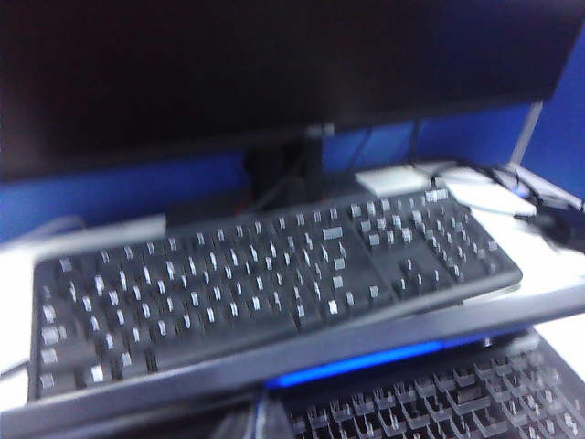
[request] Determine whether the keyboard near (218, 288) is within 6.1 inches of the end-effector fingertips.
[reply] No
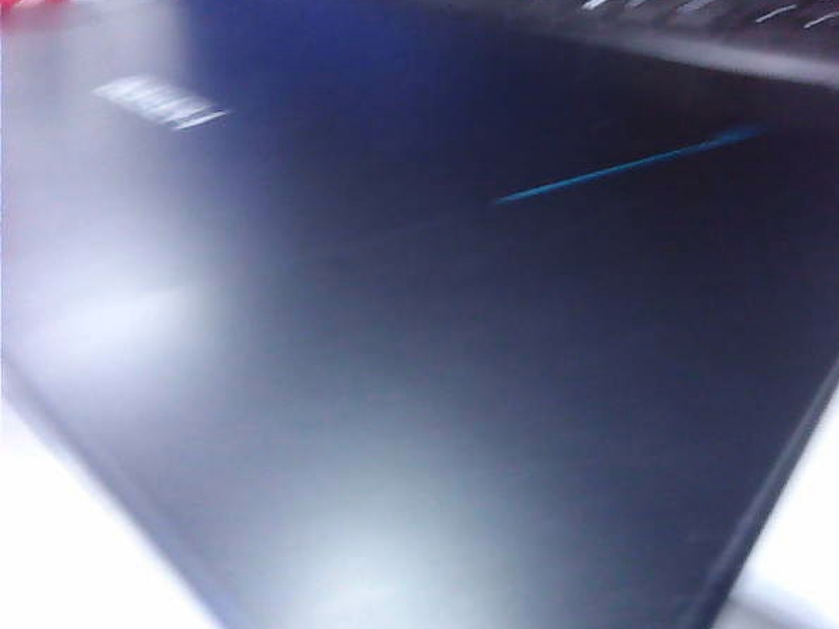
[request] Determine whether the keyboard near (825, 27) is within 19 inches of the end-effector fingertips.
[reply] Yes
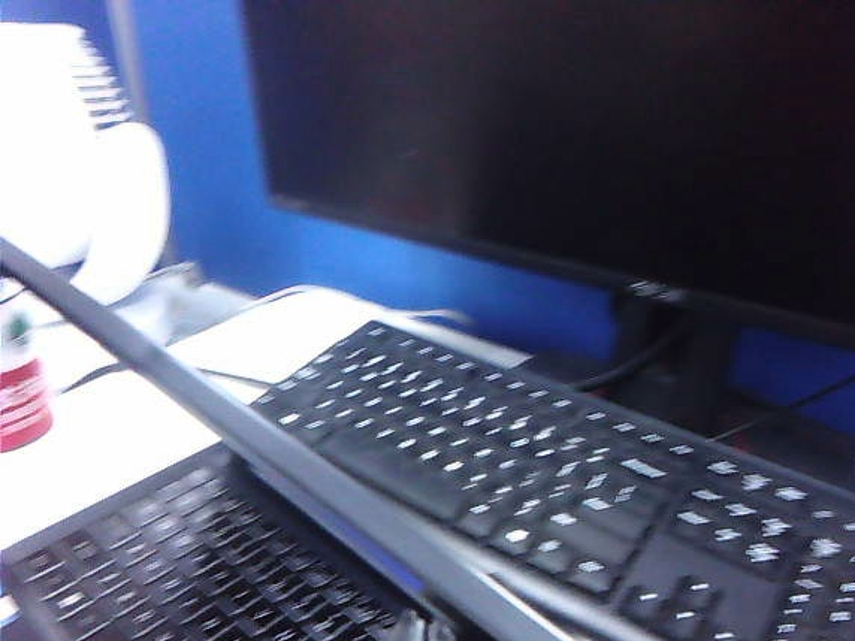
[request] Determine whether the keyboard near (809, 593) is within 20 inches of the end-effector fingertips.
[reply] Yes
